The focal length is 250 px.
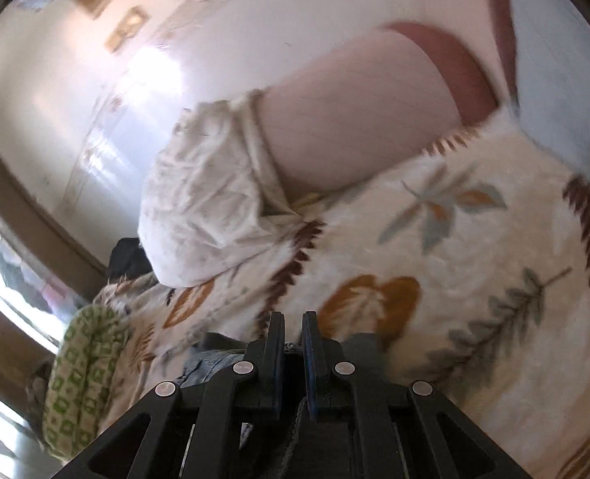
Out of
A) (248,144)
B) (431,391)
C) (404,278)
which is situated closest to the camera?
(431,391)

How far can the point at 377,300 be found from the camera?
23.7 cm

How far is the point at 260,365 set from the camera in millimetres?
80

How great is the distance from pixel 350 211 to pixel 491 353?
0.274 meters

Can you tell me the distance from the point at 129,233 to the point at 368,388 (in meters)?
1.269

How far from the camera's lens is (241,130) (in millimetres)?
429

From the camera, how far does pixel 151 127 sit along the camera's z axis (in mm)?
675

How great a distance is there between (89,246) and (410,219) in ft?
4.803

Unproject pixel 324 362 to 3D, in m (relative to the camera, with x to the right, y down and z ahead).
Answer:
(0.011, 0.044, 0.082)

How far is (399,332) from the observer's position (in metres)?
0.199

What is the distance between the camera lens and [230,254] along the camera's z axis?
17.09 inches

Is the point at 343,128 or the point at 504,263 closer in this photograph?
the point at 504,263

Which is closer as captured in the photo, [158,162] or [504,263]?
[504,263]

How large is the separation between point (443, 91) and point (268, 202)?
357mm

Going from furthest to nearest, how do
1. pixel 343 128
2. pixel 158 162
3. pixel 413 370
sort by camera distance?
pixel 158 162, pixel 343 128, pixel 413 370

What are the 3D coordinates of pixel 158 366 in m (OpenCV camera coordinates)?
(-0.255, 0.235, 0.377)

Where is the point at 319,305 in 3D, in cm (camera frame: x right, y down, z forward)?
(2.8, 7.4, 27.7)

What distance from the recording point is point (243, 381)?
68 mm

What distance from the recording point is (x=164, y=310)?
0.523 m

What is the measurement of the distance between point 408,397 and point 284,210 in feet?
1.237

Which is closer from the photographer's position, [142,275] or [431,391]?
[431,391]

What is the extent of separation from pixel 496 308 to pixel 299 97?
0.423 metres

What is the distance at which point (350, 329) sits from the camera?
233 mm
